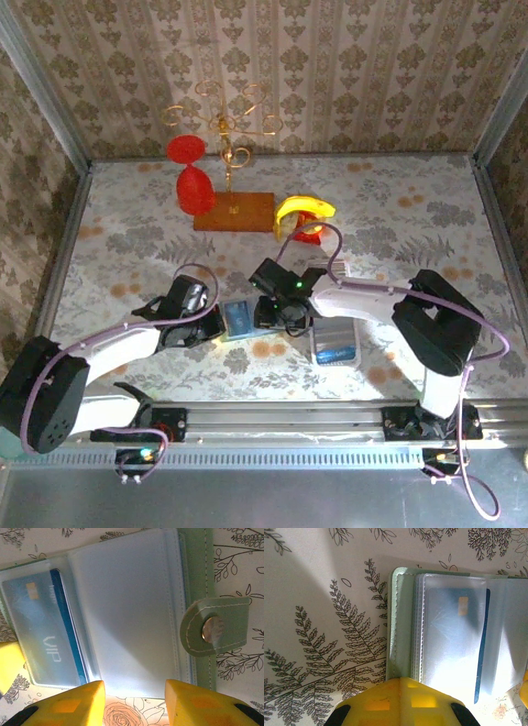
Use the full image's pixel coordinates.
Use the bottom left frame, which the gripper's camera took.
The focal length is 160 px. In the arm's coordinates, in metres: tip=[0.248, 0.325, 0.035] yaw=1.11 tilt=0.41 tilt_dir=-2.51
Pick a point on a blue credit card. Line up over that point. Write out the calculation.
Blue credit card: at (41, 635)
Where the gripper would land: (143, 673)
Offset right in the picture ≈ -0.076 m
Offset up in the picture ≈ 0.023 m
Picture right, in the arm's axes = (cos(yaw), sin(yaw)) = (cos(1.11), sin(1.11)) = (0.445, 0.896)
Picture up, in the arm's axes = (-sin(yaw), cos(yaw)) = (-0.896, 0.445)
Move = offset right * picture right + offset up * picture up = -0.076 * (0.445, 0.896) + 0.023 * (-0.896, 0.445) = (-0.054, -0.058) m
New position = tip + move = (0.248, 0.325) + (-0.054, -0.058) = (0.194, 0.267) m
Length of the move = sqrt((-0.054)^2 + (-0.058)^2) = 0.079 m
Lined up before moving (within 0.02 m)? 0.079 >= 0.02, so no
